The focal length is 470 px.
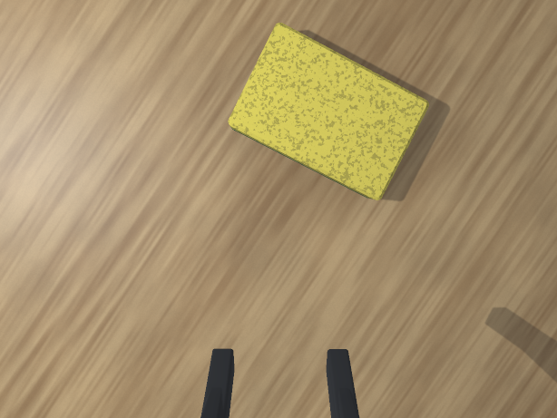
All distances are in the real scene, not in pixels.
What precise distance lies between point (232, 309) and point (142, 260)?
6.7 centimetres

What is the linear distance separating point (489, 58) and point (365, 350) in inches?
8.25

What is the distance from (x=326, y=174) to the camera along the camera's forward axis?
0.282 m

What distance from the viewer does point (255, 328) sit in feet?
1.022

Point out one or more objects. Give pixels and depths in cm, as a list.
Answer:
- sponge [327,112]: 27.8 cm

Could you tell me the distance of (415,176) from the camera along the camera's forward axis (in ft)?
1.012

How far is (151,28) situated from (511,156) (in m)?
0.248

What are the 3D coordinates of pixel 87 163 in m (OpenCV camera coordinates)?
(-0.121, -0.029, 0.298)

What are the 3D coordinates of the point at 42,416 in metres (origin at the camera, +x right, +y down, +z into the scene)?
(-0.156, 0.137, 0.310)

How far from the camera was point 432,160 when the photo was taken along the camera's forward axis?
0.308 metres

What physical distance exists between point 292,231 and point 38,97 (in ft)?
0.595

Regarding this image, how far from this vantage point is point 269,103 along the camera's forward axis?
0.276 m

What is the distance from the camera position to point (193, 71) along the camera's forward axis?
0.972 feet

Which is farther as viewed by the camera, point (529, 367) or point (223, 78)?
point (529, 367)

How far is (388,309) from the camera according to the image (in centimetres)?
31.5

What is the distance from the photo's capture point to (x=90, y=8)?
0.290 metres
